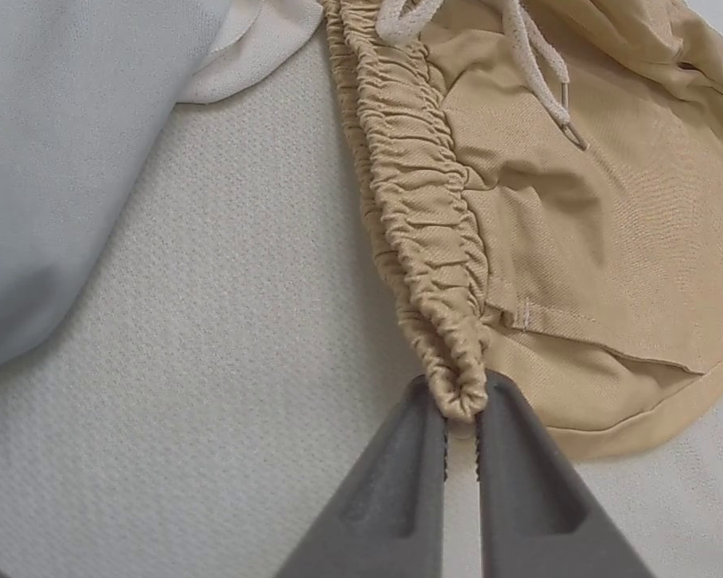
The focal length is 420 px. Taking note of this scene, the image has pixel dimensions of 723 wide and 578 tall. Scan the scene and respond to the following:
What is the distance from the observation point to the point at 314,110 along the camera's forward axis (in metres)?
0.11

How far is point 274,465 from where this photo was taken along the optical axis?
94 millimetres

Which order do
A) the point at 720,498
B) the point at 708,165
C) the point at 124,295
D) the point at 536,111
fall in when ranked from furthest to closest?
the point at 708,165, the point at 720,498, the point at 536,111, the point at 124,295

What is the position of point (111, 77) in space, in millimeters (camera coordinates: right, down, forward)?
(-56, -40, 76)

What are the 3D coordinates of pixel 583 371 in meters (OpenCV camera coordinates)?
(0.069, 0.030, 0.125)

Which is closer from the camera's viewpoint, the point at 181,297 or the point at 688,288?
the point at 181,297

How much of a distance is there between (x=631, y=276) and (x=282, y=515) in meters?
0.14

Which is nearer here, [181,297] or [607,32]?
[181,297]

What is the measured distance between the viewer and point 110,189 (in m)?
0.08

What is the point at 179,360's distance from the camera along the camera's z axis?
91 mm

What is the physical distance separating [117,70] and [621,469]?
7.53 inches

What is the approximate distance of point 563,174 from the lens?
12.1 centimetres

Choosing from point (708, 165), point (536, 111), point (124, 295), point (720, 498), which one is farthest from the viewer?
point (708, 165)

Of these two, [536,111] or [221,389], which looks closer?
[221,389]

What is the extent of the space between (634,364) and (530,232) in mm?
75

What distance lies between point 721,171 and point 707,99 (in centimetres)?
5.7

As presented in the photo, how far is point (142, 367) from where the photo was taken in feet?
0.29

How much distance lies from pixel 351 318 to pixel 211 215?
42 millimetres

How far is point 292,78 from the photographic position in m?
0.11

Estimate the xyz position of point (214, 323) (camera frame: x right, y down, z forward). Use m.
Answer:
(-0.033, 0.009, 0.095)

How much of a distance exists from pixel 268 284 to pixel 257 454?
38 mm

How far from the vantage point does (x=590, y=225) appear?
0.446ft

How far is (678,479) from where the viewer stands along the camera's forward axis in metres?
0.14
